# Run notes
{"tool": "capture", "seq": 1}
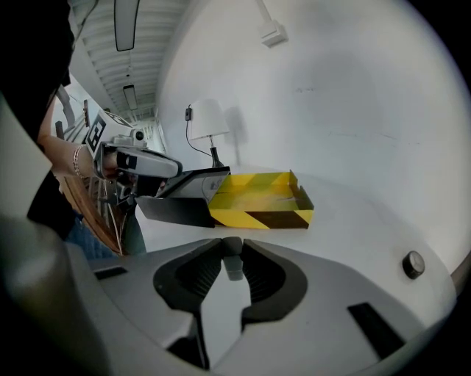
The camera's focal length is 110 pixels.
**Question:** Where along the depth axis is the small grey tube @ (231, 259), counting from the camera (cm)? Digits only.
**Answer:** 10.2

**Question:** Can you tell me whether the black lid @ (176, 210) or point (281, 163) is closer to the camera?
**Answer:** black lid @ (176, 210)

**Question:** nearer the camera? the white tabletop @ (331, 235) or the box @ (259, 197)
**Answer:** white tabletop

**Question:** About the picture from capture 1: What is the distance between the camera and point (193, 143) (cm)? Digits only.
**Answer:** 113.7

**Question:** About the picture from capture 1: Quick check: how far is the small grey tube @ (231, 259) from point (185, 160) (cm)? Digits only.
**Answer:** 177.3

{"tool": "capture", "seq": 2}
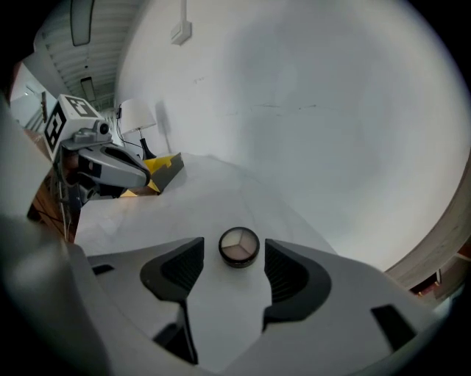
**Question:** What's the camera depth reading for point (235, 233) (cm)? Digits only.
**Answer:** 13.6

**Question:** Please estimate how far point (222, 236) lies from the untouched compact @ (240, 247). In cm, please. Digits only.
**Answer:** 2.6

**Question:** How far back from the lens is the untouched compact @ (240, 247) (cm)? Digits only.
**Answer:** 12.1

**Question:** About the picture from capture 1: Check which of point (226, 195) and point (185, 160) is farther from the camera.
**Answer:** point (185, 160)

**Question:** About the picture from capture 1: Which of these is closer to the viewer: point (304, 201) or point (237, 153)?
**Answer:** point (304, 201)

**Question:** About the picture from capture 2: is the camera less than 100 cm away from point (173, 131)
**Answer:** Yes.

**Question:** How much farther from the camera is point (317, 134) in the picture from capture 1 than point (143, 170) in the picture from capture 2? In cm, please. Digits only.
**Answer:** 18.2

